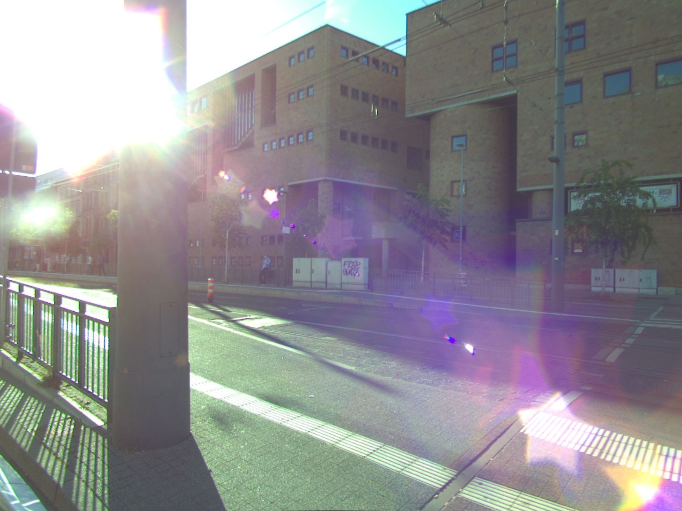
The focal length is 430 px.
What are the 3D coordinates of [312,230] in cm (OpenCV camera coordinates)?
(-219, -184, 3229)

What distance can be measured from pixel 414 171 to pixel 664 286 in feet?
76.4

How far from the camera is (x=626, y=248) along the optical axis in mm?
20528

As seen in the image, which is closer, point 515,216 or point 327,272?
point 327,272

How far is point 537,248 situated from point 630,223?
8.24 m

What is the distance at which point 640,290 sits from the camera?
80.6ft

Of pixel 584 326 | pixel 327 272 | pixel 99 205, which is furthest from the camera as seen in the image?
pixel 99 205

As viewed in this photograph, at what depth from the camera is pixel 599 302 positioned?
2088 centimetres

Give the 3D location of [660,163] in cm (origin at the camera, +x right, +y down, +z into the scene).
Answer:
(1815, -511, 2447)

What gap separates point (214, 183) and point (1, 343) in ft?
142

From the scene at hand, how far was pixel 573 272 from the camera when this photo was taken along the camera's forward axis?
88.4 ft

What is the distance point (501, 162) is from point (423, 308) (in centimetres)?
2211

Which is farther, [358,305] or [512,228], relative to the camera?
[512,228]

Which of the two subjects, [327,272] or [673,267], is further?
[673,267]

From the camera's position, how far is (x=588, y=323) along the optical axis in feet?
36.1

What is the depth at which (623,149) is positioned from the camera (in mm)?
25546

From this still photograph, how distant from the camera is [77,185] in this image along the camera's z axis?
7360 centimetres

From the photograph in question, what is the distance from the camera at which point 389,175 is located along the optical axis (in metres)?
40.2

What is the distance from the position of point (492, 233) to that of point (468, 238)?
1761 mm

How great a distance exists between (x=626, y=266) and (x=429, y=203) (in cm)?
1108

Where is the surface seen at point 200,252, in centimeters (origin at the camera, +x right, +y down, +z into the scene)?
(-1594, -29, 4785)

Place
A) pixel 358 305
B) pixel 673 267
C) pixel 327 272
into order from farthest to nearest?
pixel 673 267, pixel 327 272, pixel 358 305

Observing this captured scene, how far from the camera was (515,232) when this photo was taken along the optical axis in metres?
35.6
